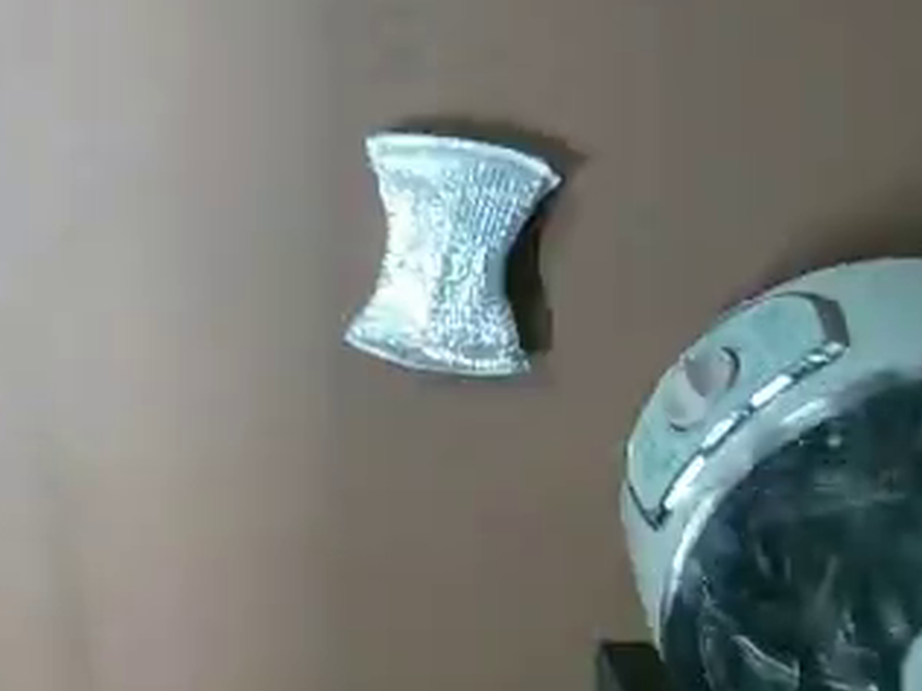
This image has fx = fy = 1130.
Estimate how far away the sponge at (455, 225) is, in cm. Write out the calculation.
Actual size ≈ 11.7 cm
Edge pixels: (438, 370), (466, 141)
Size in the image = √((466 − 438)² + (370 − 141)²) = 231 px
Depth = focal length × actual size ÷ size in the image = 1130 × 11.7 ÷ 231 = 57.2 cm
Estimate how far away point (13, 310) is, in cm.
61.0
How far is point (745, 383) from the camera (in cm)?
46.0
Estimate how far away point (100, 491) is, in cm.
63.6
